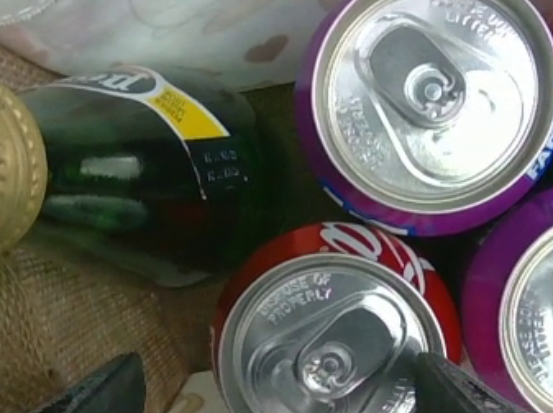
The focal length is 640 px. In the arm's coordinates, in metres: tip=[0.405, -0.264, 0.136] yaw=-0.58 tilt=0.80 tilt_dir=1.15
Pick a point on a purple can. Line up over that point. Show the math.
Purple can: at (430, 92)
Where the gripper would land: (279, 355)
Offset right in the image: about 0.035 m
Offset up in the image: about 0.061 m
Image right, in the arm's axes = (cos(yaw), sin(yaw)) = (cos(-0.58), sin(-0.58)) = (0.836, -0.548)
Image up, in the arm's axes = (-sin(yaw), cos(yaw)) = (0.548, 0.836)
Move = offset right * image right + offset up * image up = 0.035 * (0.836, -0.548) + 0.061 * (0.548, 0.836) = (0.063, 0.032) m
Goal = tip + move = (0.405, -0.264) + (0.063, 0.032) = (0.468, -0.232) m
Distance to move = sqrt(0.063^2 + 0.032^2) = 0.071 m
Already lined up (within 0.02 m)? 0.071 >= 0.02, so no
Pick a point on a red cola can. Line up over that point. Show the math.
Red cola can: at (325, 322)
Where the gripper would land: (279, 355)
Offset right in the image: about 0.011 m
Offset up in the image: about 0.009 m
Image right, in the arm's axes = (cos(yaw), sin(yaw)) = (cos(-0.58), sin(-0.58)) = (0.836, -0.548)
Image up, in the arm's axes = (-sin(yaw), cos(yaw)) = (0.548, 0.836)
Move = offset right * image right + offset up * image up = 0.011 * (0.836, -0.548) + 0.009 * (0.548, 0.836) = (0.014, 0.001) m
Goal = tip + move = (0.405, -0.264) + (0.014, 0.001) = (0.419, -0.263) m
Distance to move = sqrt(0.014^2 + 0.001^2) = 0.014 m
Already lined up (within 0.02 m)? 0.014 < 0.02, so yes
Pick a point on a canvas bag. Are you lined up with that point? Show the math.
Canvas bag: at (40, 322)
Where the gripper would land: (279, 355)
Offset right in the image: about -0.055 m
Offset up in the image: about 0.009 m
Image right, in the arm's axes = (cos(yaw), sin(yaw)) = (cos(-0.58), sin(-0.58)) = (0.836, -0.548)
Image up, in the arm's axes = (-sin(yaw), cos(yaw)) = (0.548, 0.836)
Move = offset right * image right + offset up * image up = -0.055 * (0.836, -0.548) + 0.009 * (0.548, 0.836) = (-0.041, 0.038) m
Goal = tip + move = (0.405, -0.264) + (-0.041, 0.038) = (0.364, -0.226) m
Distance to move = sqrt((-0.041)^2 + 0.038^2) = 0.056 m
Lined up (within 0.02 m)? 0.056 >= 0.02, so no
